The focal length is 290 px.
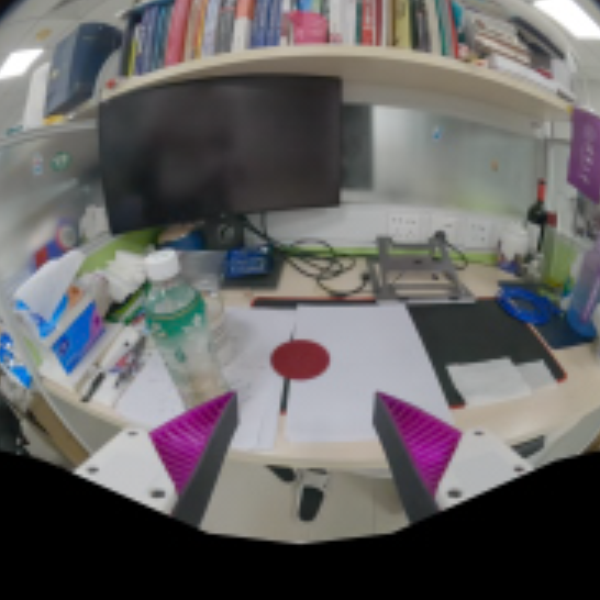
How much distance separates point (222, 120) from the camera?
19.88 inches

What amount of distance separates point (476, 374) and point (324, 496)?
0.748 meters

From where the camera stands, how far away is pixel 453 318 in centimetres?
50.2

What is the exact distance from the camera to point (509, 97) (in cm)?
37.0

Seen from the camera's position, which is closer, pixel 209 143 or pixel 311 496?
pixel 209 143

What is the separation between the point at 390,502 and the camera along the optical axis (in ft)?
2.584

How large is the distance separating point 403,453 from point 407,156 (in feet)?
2.441

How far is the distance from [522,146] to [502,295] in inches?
19.07

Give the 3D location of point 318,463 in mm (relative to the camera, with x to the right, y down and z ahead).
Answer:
(21, 189, 295)

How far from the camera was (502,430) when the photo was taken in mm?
273

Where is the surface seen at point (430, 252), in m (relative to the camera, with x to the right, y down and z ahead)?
(0.339, -0.121, 0.691)

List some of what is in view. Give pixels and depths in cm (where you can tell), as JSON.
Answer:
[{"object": "clear plastic bottle", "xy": [173, 331]}, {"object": "shelf", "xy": [328, 64], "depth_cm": 40.9}, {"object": "black mat", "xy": [482, 334], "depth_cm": 45.0}, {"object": "small red disc", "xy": [301, 354], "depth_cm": 44.0}, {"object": "dark monitor", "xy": [222, 156], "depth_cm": 54.9}, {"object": "white bench", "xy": [486, 420], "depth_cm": 29.5}]

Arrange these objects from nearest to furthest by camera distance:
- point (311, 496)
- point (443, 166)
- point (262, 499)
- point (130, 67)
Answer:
point (130, 67) < point (443, 166) < point (311, 496) < point (262, 499)

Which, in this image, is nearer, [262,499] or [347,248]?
[347,248]

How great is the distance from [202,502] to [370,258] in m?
0.740

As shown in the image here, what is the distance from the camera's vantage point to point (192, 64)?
371 millimetres

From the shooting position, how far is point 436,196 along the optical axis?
0.695 metres

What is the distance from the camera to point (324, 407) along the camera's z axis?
35.4 cm
